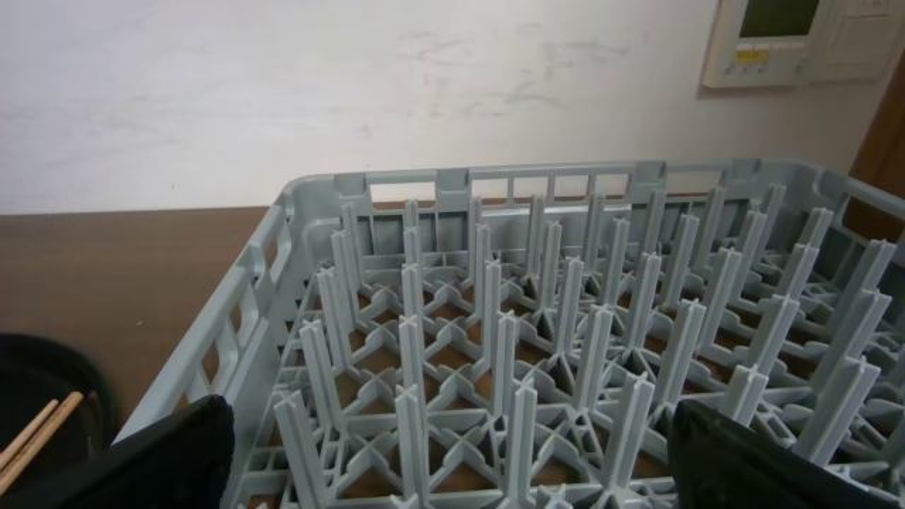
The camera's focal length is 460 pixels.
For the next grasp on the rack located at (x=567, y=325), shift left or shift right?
right

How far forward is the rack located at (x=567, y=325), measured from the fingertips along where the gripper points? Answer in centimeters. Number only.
21

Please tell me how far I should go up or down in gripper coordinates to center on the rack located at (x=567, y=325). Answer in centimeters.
12 down

